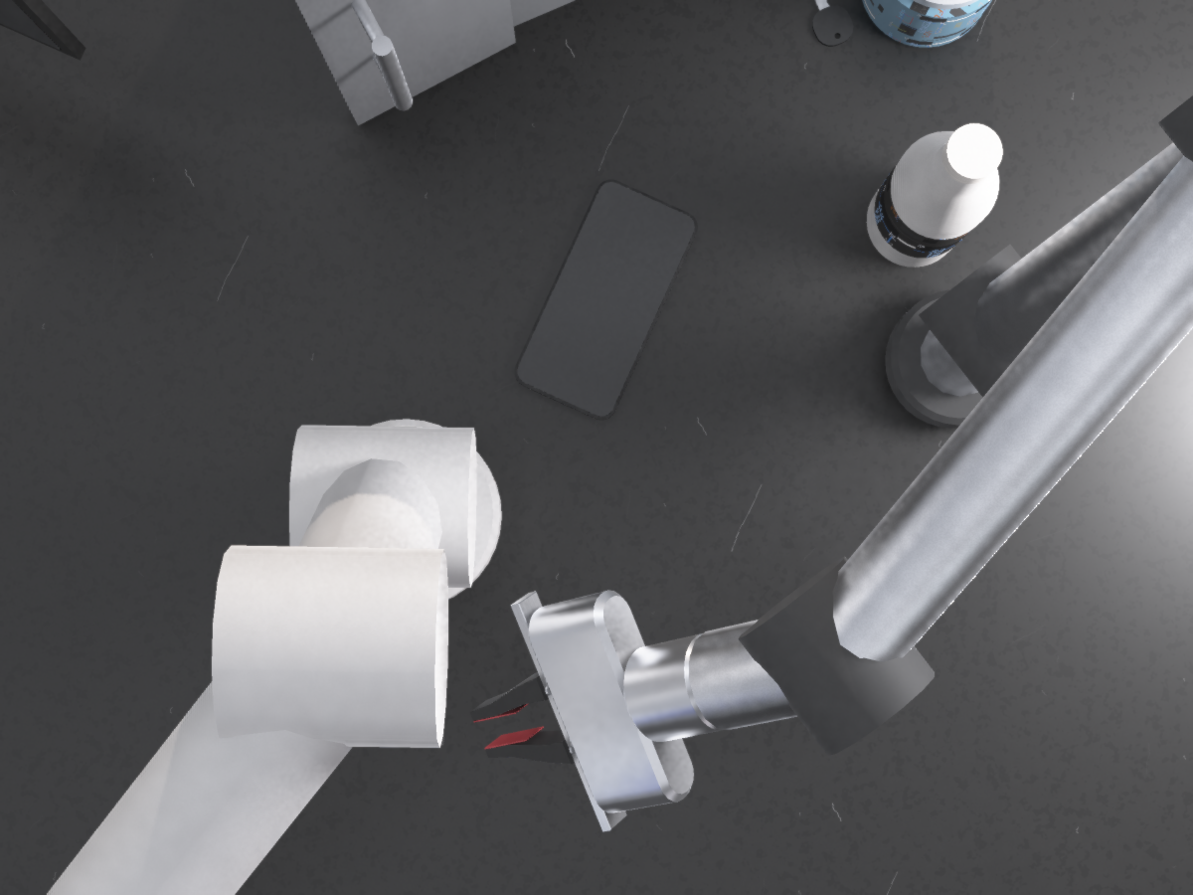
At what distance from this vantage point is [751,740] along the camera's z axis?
1424 mm

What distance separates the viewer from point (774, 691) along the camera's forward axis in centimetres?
107.9

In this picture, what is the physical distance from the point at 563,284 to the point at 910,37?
0.270 metres

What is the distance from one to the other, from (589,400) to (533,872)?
30.0 centimetres

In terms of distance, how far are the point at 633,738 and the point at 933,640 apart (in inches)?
13.62

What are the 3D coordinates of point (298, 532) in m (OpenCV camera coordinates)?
(-0.163, 0.046, 1.230)

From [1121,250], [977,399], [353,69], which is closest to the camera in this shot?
[1121,250]

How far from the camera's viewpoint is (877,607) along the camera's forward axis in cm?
103.9

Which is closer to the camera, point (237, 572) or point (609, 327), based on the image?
point (237, 572)

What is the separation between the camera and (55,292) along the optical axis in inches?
56.72

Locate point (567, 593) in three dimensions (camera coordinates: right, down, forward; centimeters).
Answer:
(-1.9, 9.2, 143.0)

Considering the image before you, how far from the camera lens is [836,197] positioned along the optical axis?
144.6 cm

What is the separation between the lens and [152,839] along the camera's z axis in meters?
1.017

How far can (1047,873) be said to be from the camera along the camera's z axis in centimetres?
142.0

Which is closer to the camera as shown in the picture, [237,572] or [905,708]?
[237,572]

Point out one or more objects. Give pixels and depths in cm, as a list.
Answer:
- bottle (936, 195): 127.4 cm

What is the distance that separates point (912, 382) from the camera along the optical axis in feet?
4.606

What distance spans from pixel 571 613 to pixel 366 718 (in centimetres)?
17.9
